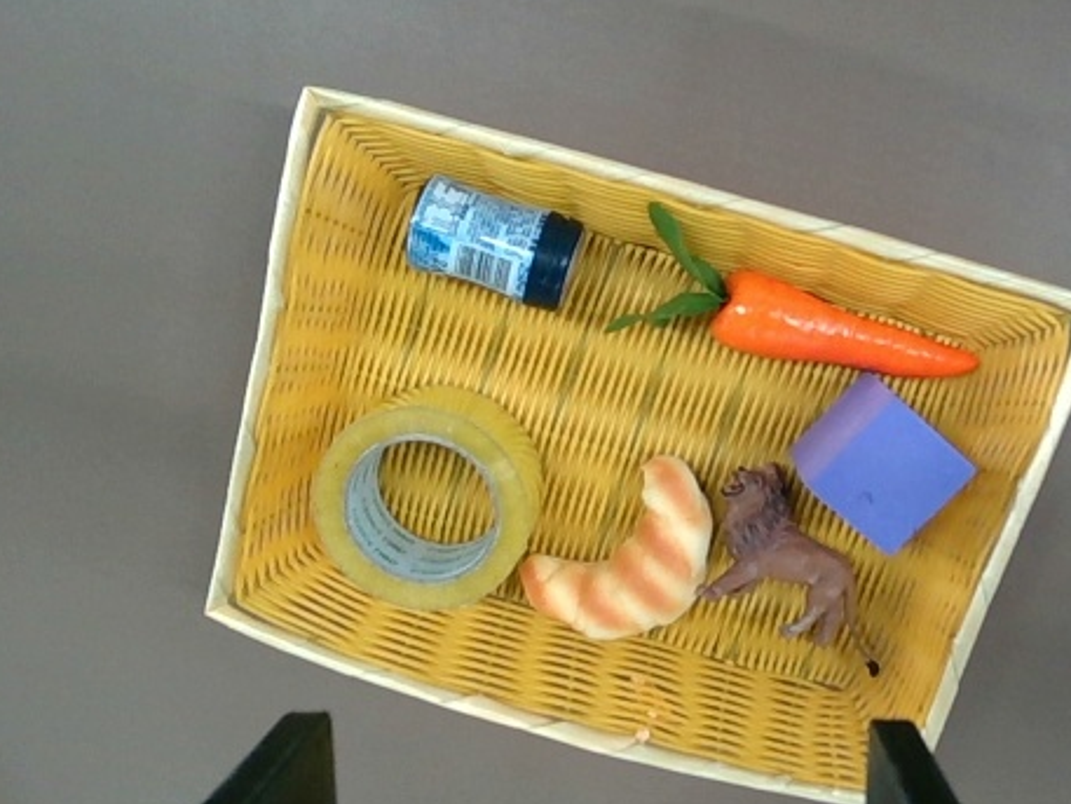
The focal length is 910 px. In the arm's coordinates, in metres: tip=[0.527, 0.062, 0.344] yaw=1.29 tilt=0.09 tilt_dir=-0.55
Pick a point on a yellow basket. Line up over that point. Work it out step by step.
Yellow basket: pixel (706, 697)
Where the gripper would land: (657, 392)
Error right in the image ≈ 0.026 m
Error up in the image ≈ -0.169 m
Image right, in the arm's axes = (cos(yaw), sin(yaw)) = (cos(1.29), sin(1.29)) = (0.277, 0.961)
Image up, in the arm's axes = (-sin(yaw), cos(yaw)) = (-0.961, 0.277)
Move = error right × image right + error up × image up = 0.026 × (0.277, 0.961) + (-0.169) × (-0.961, 0.277) = (0.170, -0.022) m
Goal = tip + move = (0.527, 0.062) + (0.170, -0.022) = (0.697, 0.040) m
Length of the move = √(0.170² + (-0.022)²) = 0.171 m
Lined up to begin with (within 0.02 m)? 0.171 ≥ 0.02, so no
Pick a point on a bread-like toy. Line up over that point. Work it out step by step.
Bread-like toy: pixel (645, 587)
Where the gripper would land: (657, 392)
Error right in the image ≈ -0.007 m
Error up in the image ≈ -0.100 m
Image right, in the arm's axes = (cos(yaw), sin(yaw)) = (cos(1.29), sin(1.29)) = (0.277, 0.961)
Image up, in the arm's axes = (-sin(yaw), cos(yaw)) = (-0.961, 0.277)
Move = error right × image right + error up × image up = -0.007 × (0.277, 0.961) + (-0.100) × (-0.961, 0.277) = (0.094, -0.034) m
Goal = tip + move = (0.527, 0.062) + (0.094, -0.034) = (0.621, 0.028) m
Length of the move = √(0.094² + (-0.034)²) = 0.100 m
Lined up to begin with (within 0.02 m)? 0.100 ≥ 0.02, so no
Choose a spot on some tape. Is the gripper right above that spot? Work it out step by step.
Tape: pixel (399, 568)
Where the gripper would land: (657, 392)
Error right in the image ≈ -0.137 m
Error up in the image ≈ -0.086 m
Image right, in the arm's axes = (cos(yaw), sin(yaw)) = (cos(1.29), sin(1.29)) = (0.277, 0.961)
Image up, in the arm's axes = (-sin(yaw), cos(yaw)) = (-0.961, 0.277)
Move = error right × image right + error up × image up = -0.137 × (0.277, 0.961) + (-0.086) × (-0.961, 0.277) = (0.045, -0.155) m
Goal = tip + move = (0.527, 0.062) + (0.045, -0.155) = (0.572, -0.093) m
Length of the move = √(0.045² + (-0.155)²) = 0.161 m
Lined up (within 0.02 m)? 0.161 ≥ 0.02, so no
